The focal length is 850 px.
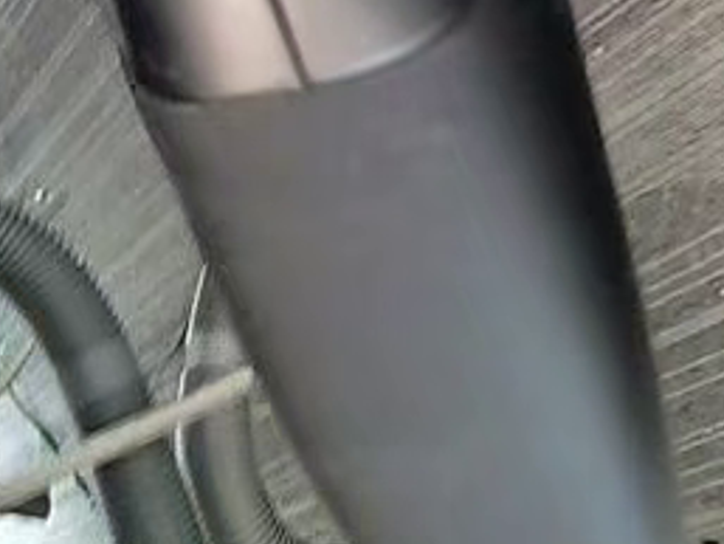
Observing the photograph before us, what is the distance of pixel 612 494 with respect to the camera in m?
0.07

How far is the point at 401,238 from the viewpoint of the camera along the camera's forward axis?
2.03 inches

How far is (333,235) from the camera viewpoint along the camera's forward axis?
5.2cm

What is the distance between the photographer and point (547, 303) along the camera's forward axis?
5.6cm

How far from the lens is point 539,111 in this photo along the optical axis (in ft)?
0.16

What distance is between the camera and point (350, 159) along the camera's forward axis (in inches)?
1.90

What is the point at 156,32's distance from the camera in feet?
0.15

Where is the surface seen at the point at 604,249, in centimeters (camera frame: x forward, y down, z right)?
(5.8, -0.2, 1.6)

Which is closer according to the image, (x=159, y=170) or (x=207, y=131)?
(x=207, y=131)

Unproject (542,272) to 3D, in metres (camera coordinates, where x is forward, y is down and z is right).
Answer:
(0.055, 0.000, 0.011)

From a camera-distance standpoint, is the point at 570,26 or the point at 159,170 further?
the point at 159,170

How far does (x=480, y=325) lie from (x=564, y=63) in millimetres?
17

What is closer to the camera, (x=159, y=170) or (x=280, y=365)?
(x=280, y=365)

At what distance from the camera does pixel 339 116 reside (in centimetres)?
4.7

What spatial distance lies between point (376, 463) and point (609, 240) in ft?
0.07

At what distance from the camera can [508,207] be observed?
0.170 ft

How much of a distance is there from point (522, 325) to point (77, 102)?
2.498 ft

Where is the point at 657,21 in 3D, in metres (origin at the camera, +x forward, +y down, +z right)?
(0.509, -0.150, 0.177)

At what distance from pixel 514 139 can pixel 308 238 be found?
0.01 meters
